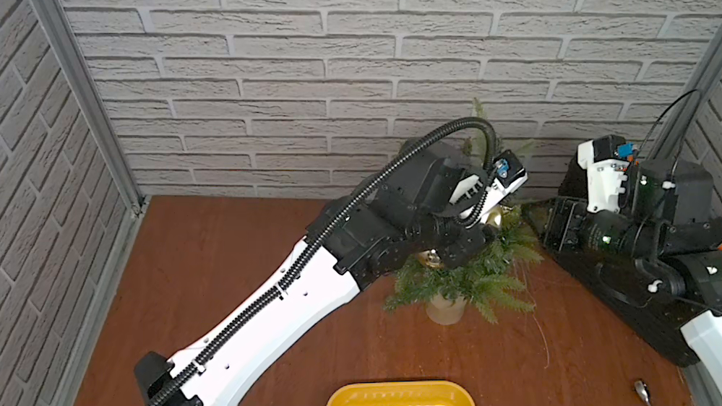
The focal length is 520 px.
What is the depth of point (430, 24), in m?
0.946
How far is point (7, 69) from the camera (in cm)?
81.5
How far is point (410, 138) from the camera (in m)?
1.147
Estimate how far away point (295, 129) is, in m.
1.120
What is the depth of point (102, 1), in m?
0.910
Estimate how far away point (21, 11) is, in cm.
85.2
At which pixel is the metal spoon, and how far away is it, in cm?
(642, 388), 92.2 cm
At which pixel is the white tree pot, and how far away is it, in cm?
(441, 313), 100.3 cm
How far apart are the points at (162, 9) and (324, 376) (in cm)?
71.4
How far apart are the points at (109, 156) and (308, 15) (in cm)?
53.5
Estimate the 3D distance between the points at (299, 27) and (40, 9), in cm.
43.3
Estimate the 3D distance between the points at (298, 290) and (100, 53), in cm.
78.1
